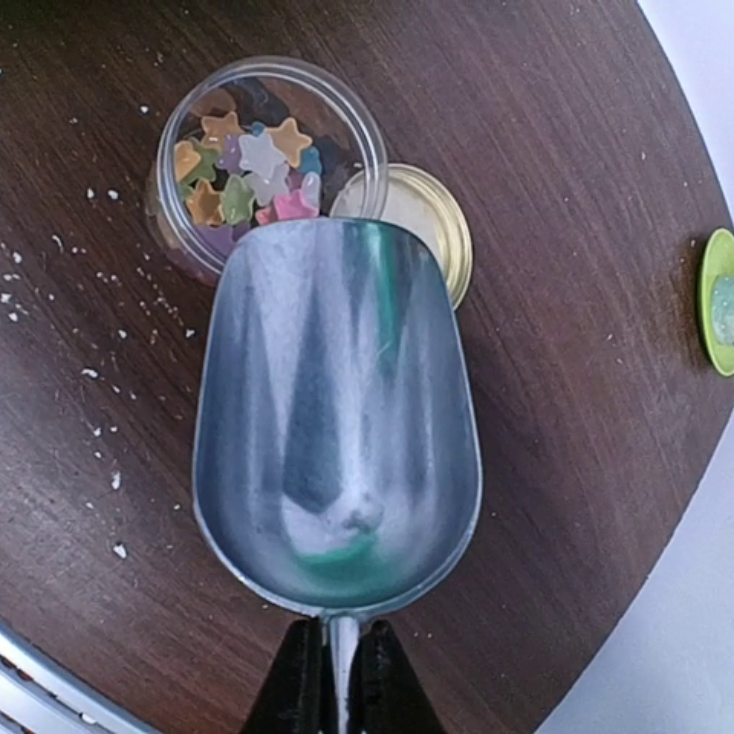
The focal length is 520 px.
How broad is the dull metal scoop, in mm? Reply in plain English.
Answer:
About 56 mm across.
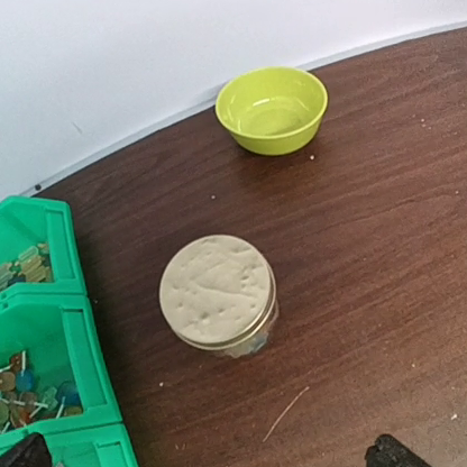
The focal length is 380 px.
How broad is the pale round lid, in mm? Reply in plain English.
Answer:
About 81 mm across.
